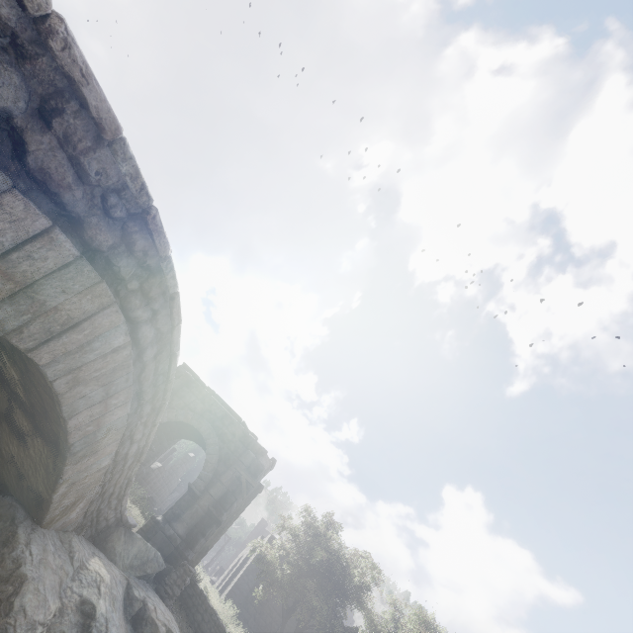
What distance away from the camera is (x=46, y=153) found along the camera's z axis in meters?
2.15

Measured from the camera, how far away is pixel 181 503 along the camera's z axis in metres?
14.2

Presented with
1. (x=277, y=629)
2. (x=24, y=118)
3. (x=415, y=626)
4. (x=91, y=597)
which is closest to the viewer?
(x=24, y=118)

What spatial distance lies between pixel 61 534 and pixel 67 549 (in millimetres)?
327

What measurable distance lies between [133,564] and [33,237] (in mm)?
10368

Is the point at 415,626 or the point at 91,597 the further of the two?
the point at 415,626

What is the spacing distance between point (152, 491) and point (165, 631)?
2932 centimetres

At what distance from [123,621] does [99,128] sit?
9982 mm

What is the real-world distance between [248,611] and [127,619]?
77.7ft

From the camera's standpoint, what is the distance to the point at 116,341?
3.83 metres

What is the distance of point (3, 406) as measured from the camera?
17.2 ft

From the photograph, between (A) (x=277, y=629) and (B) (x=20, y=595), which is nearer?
(B) (x=20, y=595)

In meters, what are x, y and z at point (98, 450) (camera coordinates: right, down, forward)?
(-3.59, 2.21, 5.21)

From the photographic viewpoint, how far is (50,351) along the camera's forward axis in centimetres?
319

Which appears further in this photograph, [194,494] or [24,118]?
[194,494]

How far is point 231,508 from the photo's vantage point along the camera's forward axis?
15211 millimetres

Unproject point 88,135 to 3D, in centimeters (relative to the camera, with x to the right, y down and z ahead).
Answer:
(-163, -130, 227)

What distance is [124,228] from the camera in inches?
117

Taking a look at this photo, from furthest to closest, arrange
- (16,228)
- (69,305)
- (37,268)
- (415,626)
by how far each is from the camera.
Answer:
(415,626) > (69,305) > (37,268) > (16,228)

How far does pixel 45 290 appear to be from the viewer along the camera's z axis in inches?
108

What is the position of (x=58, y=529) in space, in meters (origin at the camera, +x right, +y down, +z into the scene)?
(-4.93, 4.08, 6.05)

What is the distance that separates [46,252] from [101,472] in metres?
5.08

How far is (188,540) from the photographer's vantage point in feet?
44.1
